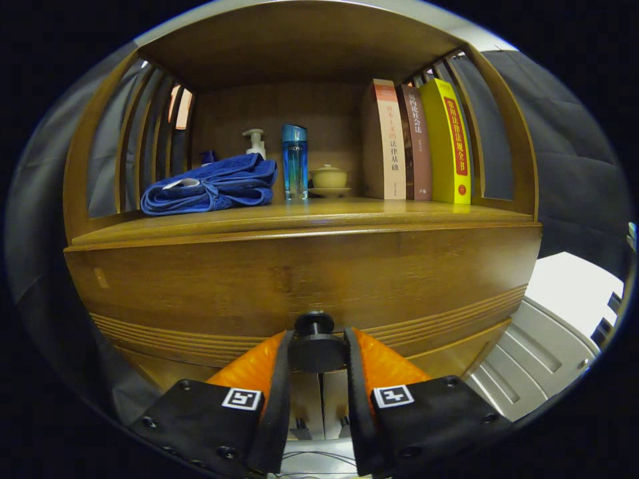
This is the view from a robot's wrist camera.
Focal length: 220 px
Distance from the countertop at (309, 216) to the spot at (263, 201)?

Around 14.0 cm, point to point.

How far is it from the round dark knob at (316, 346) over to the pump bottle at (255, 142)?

Approximately 46.0 cm.

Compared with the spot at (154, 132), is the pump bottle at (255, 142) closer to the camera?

no

